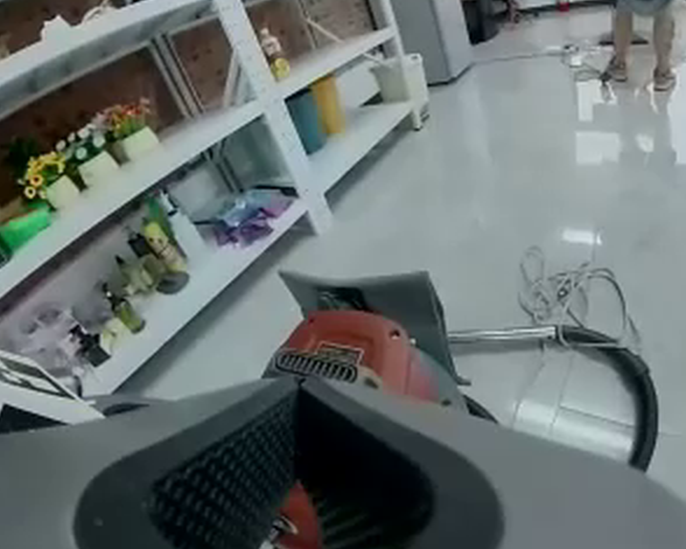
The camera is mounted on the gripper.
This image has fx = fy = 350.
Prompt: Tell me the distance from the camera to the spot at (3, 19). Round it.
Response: approximately 30 inches

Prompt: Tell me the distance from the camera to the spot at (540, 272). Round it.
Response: approximately 37 inches

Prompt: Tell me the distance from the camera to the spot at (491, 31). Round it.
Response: approximately 130 inches

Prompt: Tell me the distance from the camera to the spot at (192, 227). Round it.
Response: approximately 45 inches

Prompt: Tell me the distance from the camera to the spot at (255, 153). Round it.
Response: approximately 61 inches

